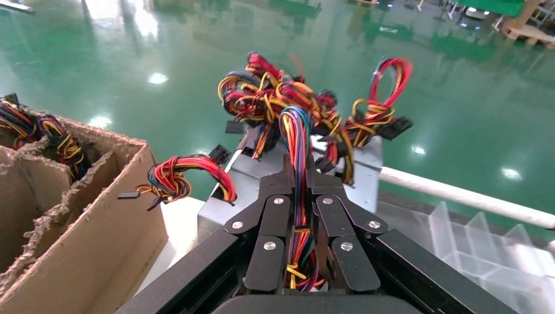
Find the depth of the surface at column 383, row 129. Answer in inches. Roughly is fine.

About 16 inches.

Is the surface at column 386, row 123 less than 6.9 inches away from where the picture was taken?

no

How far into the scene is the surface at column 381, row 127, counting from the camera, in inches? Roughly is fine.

Around 16 inches.

